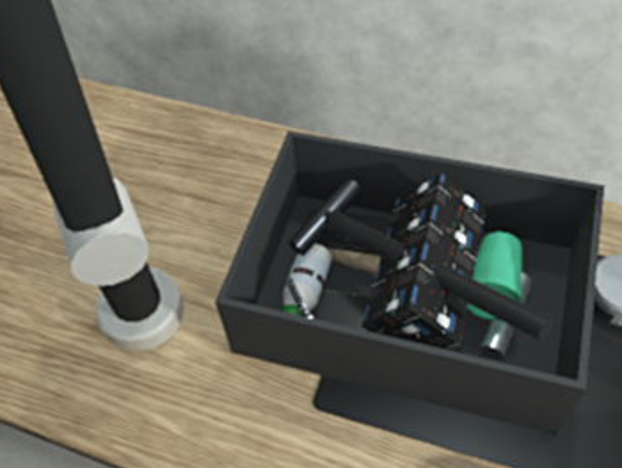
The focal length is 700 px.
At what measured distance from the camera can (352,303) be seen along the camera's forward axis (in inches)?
33.80

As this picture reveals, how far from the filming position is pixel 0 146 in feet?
3.526

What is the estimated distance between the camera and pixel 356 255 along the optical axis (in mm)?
880

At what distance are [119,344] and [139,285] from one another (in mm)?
99

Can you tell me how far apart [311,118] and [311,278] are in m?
0.717

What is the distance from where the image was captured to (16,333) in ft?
2.867

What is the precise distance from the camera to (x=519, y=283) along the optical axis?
791 mm

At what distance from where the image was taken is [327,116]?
1.470m

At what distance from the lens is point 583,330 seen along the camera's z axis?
2.297 feet

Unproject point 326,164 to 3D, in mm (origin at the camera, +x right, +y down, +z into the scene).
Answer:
(19, -89, 907)

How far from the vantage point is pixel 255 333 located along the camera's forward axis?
777 mm

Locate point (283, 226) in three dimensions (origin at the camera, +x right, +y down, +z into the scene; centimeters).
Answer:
(-3.7, -0.9, 93.1)

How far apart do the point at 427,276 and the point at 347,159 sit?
22.1cm

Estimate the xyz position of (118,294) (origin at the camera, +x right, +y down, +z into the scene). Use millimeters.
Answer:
(-218, 68, 783)

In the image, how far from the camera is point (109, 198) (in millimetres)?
676
